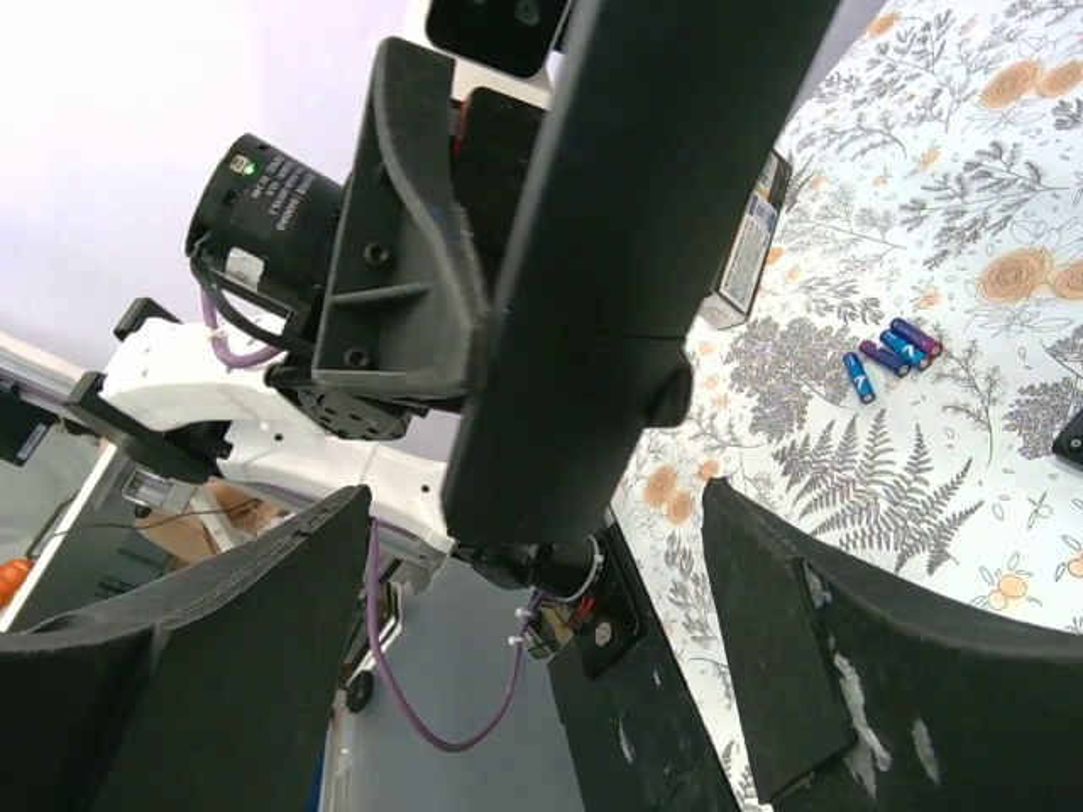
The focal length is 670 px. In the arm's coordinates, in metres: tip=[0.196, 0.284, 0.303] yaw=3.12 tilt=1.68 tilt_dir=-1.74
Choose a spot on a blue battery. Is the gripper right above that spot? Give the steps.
Blue battery: pixel (855, 367)
Where the gripper would land: right of the picture
Offset right in the picture ≈ 0.011 m, after correcting for the viewing angle (in raw pixels, the point is left of the landing spot)
Offset up in the picture ≈ 0.276 m
Picture right, in the arm's axes = (cos(yaw), sin(yaw)) = (cos(3.12), sin(3.12)) = (-1.000, 0.022)
Picture up, in the arm's axes = (-sin(yaw), cos(yaw)) = (-0.022, -1.000)
Move = offset right * picture right + offset up * picture up = 0.011 * (-1.000, 0.022) + 0.276 * (-0.022, -1.000) = (-0.017, -0.276) m
New position = tip + move = (0.196, 0.284) + (-0.017, -0.276) = (0.179, 0.008) m
Length of the move = sqrt((-0.017)^2 + (-0.276)^2) = 0.277 m
Lined up (within 0.02 m)? 0.277 >= 0.02, so no
